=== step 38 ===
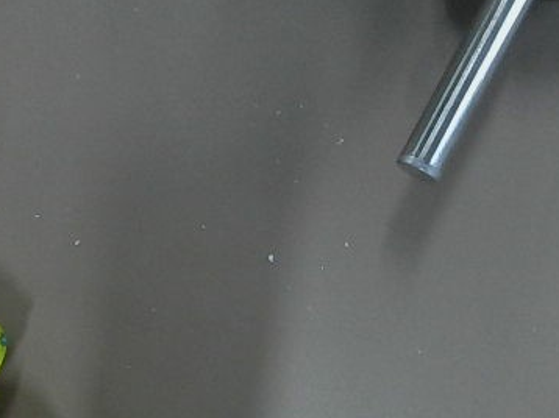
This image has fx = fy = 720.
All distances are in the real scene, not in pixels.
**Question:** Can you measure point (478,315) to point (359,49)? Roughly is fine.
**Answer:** 6 inches

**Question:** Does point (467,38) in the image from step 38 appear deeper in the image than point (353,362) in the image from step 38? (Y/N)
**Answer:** N

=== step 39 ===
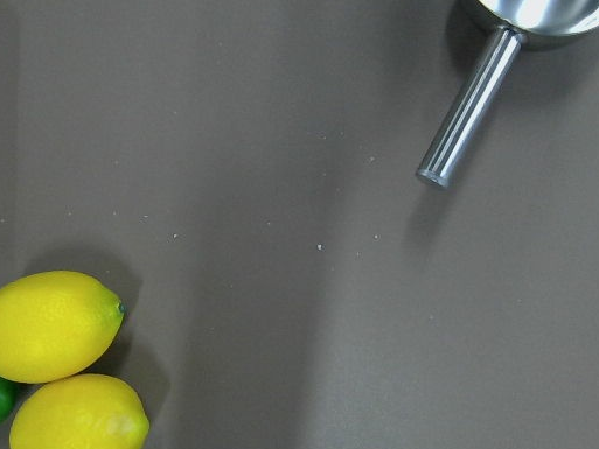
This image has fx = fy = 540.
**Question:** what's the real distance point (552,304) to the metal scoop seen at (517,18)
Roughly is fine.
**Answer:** 7 inches

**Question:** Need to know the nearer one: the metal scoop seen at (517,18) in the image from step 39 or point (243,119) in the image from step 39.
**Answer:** the metal scoop seen at (517,18) in the image from step 39

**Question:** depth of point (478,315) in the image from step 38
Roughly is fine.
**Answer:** 13 inches

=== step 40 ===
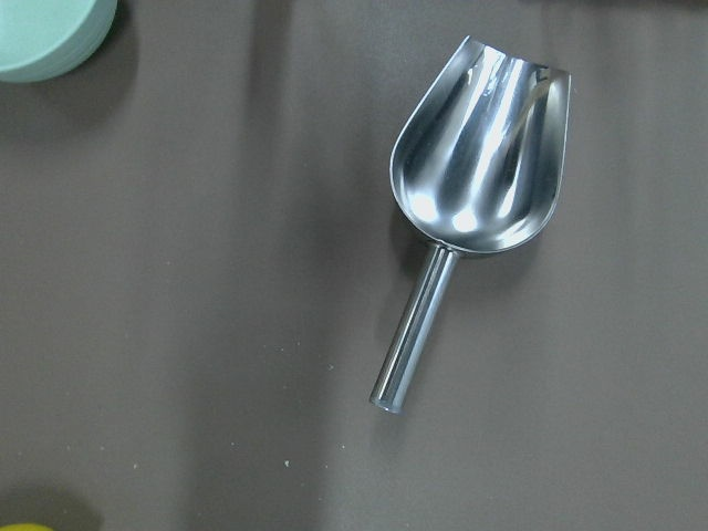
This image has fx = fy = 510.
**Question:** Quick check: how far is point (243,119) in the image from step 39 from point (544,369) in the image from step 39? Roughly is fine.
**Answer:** 10 inches

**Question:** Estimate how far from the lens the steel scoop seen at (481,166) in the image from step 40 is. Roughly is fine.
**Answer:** 12 inches

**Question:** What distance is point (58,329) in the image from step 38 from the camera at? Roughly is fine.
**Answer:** 14 inches

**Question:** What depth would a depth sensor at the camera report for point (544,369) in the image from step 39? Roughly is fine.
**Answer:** 13 inches

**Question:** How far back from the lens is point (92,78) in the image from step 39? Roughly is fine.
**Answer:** 15 inches

